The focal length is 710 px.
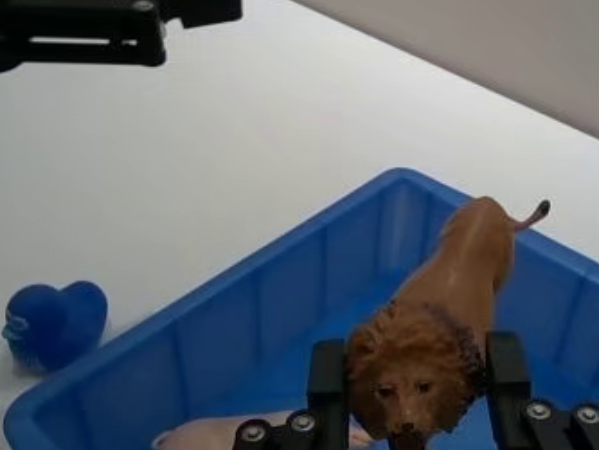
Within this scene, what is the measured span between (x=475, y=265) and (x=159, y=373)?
0.598 feet

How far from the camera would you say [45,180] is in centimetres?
51.5

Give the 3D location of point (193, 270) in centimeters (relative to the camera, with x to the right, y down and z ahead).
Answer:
(-6.3, 2.7, 44.5)

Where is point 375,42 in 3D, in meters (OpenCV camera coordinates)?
(0.077, -0.184, 0.702)

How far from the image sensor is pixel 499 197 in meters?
0.506

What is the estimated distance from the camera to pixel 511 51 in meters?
0.607

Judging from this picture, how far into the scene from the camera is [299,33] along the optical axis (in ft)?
2.324

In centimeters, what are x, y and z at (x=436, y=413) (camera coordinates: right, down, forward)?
(3.1, 4.2, 15.8)

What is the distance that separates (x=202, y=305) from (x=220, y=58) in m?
0.389

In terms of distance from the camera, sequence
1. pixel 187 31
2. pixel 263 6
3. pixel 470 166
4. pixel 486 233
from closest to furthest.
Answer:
pixel 486 233 < pixel 470 166 < pixel 187 31 < pixel 263 6

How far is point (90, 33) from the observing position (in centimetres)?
19.0

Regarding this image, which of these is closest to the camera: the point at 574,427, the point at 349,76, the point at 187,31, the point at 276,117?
the point at 574,427

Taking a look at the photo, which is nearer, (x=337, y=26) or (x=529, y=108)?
(x=529, y=108)

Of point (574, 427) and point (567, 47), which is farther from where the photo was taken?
point (567, 47)

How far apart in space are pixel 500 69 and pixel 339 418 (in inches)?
21.07

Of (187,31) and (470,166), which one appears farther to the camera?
(187,31)

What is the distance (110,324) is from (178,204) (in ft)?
0.363

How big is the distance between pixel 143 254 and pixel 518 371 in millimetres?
335

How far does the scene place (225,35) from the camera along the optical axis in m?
0.700

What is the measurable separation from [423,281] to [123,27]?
10.1 centimetres

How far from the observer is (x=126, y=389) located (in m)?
0.310

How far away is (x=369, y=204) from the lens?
38.7cm

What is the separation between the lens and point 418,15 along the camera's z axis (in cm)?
66.7
